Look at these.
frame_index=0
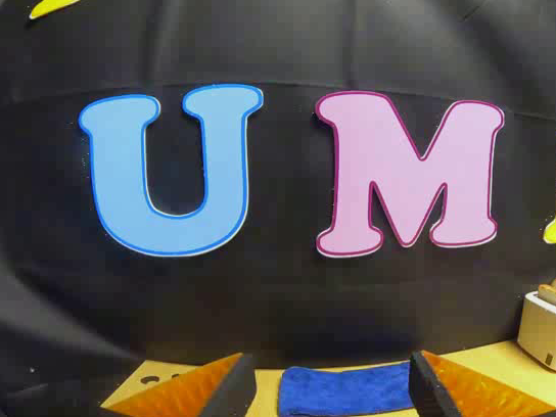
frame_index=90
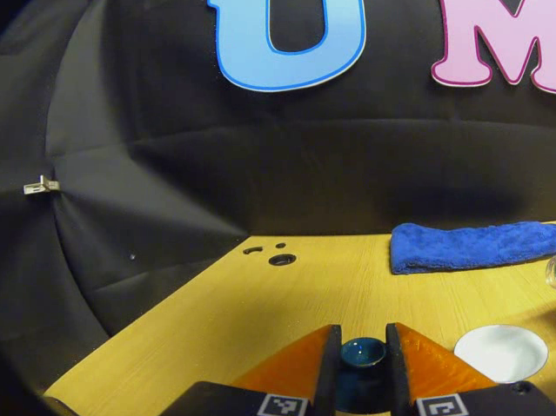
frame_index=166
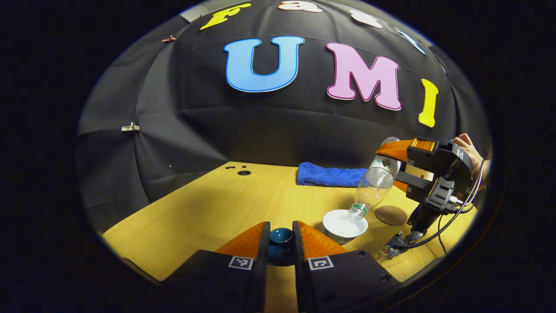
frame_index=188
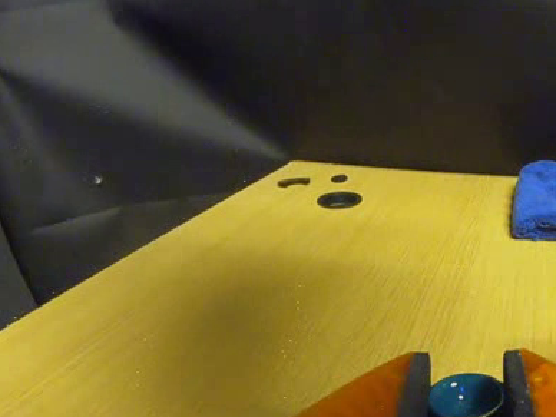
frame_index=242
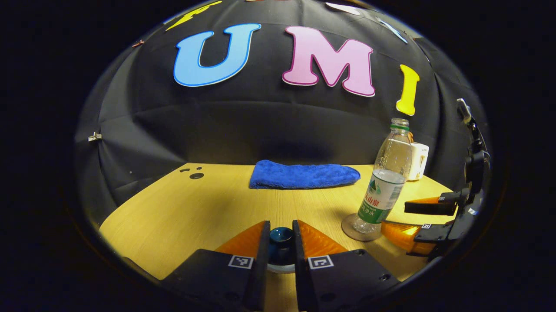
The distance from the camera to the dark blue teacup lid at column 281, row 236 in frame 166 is 11.5cm.
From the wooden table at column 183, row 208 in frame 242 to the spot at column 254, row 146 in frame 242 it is 33.1cm.
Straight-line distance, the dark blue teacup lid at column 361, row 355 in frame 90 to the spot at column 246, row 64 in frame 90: 52.0cm.
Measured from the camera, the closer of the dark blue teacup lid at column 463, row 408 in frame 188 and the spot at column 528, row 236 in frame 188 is the dark blue teacup lid at column 463, row 408 in frame 188.
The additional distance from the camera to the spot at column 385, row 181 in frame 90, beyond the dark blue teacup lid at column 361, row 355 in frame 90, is 38.6cm.
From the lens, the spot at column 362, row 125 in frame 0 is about 51.3cm away.
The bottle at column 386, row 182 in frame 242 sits 14.9cm from the camera.
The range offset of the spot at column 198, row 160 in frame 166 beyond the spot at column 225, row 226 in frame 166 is 39.3cm.
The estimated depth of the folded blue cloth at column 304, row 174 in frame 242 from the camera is 45.8cm.
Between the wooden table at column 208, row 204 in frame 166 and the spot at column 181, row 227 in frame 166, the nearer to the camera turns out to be the spot at column 181, row 227 in frame 166.
